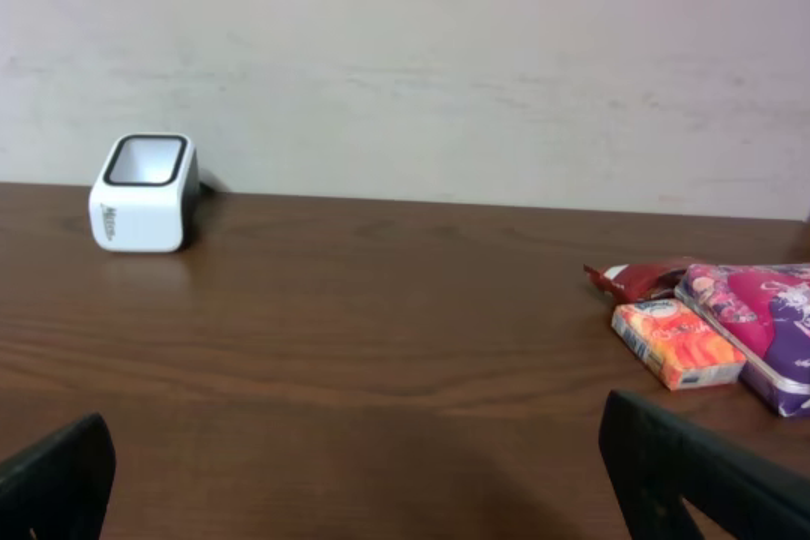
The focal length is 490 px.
**Camera view: the orange packet at (675, 342) left or right of the gripper?**
right

**hmm, the pink bag at (776, 332)... left of my hand or right?**
right

**How far in front of the end effector tip, along its axis, is the pink bag at (776, 332)? Give it in inches.**
8.3 inches

